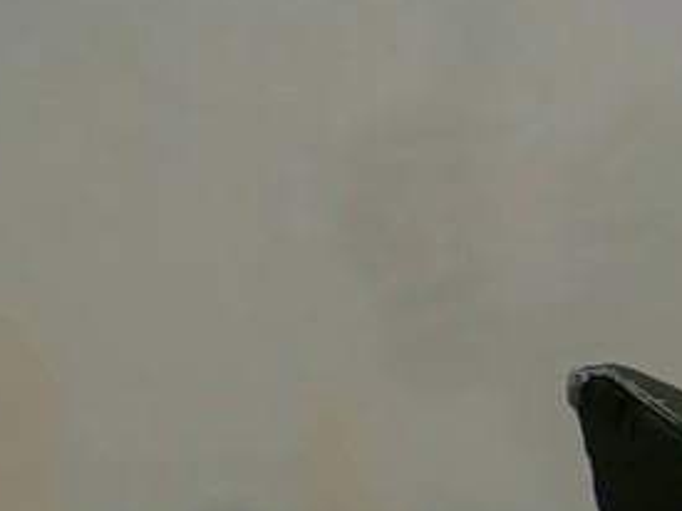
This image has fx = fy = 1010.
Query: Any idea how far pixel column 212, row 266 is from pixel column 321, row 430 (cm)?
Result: Approx. 4.3 cm.
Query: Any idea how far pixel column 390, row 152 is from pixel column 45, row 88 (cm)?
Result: Approx. 8.5 cm.
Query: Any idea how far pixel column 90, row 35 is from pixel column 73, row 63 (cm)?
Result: Approx. 1.0 cm.
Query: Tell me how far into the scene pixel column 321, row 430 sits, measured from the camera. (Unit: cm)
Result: Approx. 19.8 cm.
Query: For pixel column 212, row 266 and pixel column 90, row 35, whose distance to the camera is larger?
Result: Pixel column 90, row 35.
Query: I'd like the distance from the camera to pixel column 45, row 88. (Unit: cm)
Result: Approx. 24.1 cm.
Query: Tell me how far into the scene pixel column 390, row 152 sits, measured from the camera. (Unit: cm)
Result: Approx. 23.4 cm.
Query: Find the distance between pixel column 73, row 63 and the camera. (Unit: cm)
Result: Approx. 24.6 cm.
